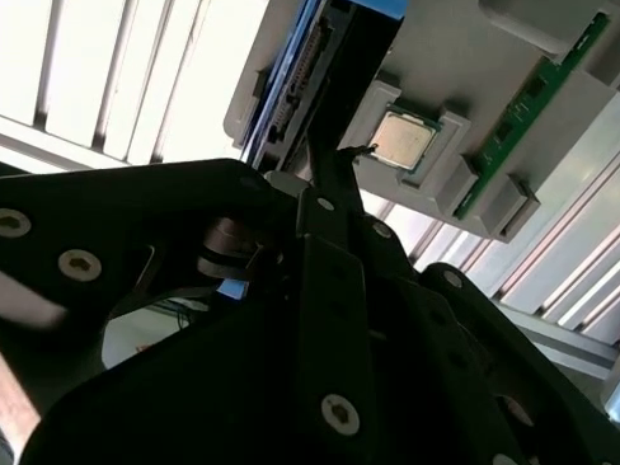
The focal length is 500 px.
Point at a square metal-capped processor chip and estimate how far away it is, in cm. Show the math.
Position in the image: (402, 139)
Edges: (389, 164), (413, 117)
Size in pixels = √((413 - 389)² + (164 - 117)²) = 53 px
True size ≈ 3.2 cm
Distance from the camera = focal length × true size / size in pixels = 500 × 3.2 / 53 = 30.2 cm
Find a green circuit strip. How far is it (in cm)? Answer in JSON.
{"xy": [548, 75], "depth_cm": 27.3}
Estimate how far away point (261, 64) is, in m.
0.296
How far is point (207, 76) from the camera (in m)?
0.308
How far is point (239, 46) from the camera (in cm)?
29.6
